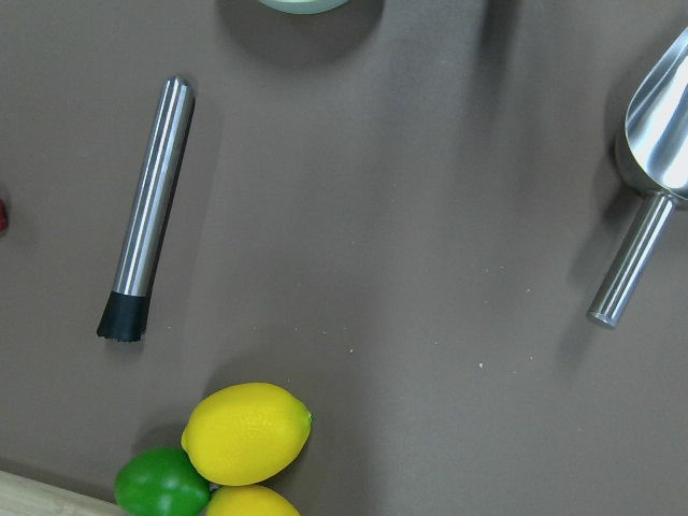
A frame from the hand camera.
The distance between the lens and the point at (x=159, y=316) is forty centimetres.
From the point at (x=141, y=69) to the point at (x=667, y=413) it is forty-eight centimetres.
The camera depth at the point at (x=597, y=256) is thirty-seven centimetres.
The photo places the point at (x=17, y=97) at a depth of forty-one centimetres.
